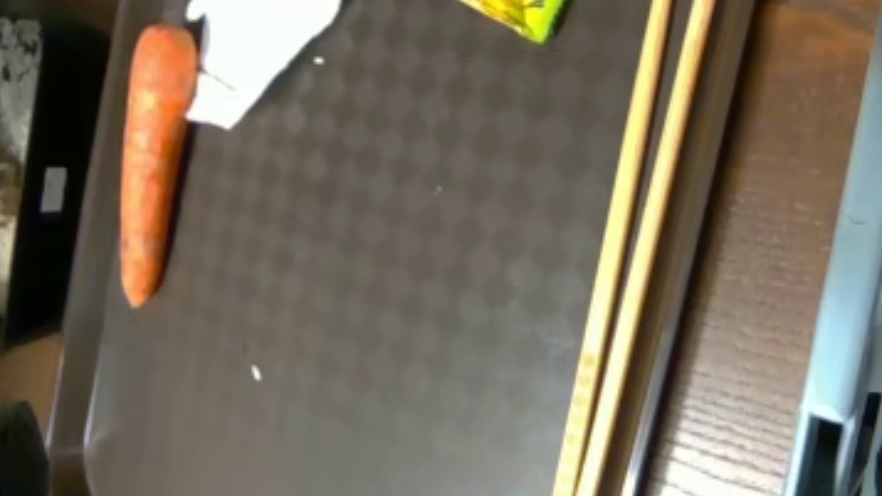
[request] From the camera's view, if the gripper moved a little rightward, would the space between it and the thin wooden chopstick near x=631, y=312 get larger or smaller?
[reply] smaller
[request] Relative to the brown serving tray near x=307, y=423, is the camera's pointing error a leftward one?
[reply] no
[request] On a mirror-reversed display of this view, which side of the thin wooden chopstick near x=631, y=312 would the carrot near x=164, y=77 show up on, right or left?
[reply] right
